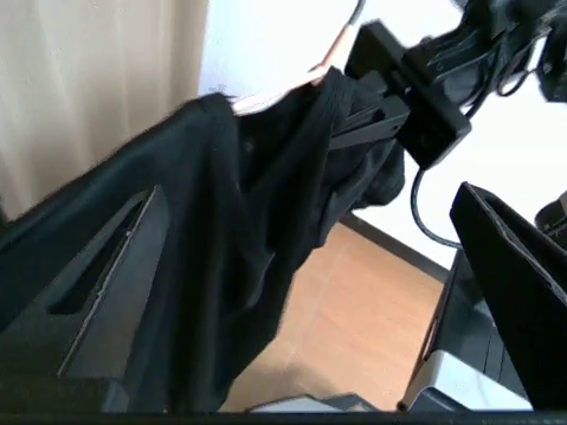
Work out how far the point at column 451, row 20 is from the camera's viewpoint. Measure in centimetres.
Around 94.8 centimetres

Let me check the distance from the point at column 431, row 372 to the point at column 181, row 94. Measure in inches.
Around 43.9 inches

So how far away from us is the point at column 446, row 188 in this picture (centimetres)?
Around 128.0 centimetres

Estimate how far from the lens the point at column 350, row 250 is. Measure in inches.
Around 63.1 inches

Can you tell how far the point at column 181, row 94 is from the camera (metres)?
Around 1.257 metres

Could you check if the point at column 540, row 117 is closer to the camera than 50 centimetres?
No

